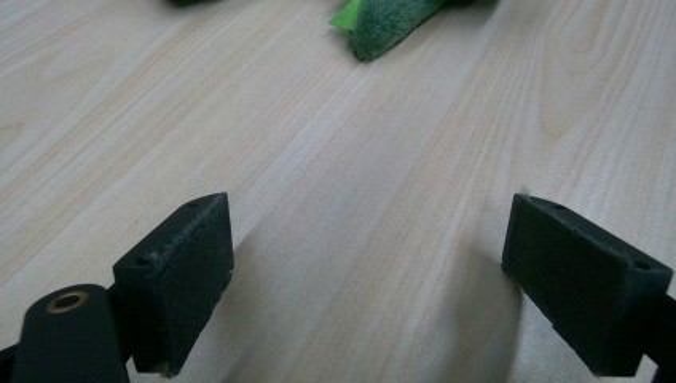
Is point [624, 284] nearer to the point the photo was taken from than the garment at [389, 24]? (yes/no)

yes

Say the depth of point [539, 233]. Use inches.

roughly 3.0in

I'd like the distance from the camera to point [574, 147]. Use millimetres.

roughly 123mm

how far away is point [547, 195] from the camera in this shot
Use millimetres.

roughly 114mm

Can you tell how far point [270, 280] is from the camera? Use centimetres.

roughly 10.1cm

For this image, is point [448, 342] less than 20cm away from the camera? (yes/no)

yes

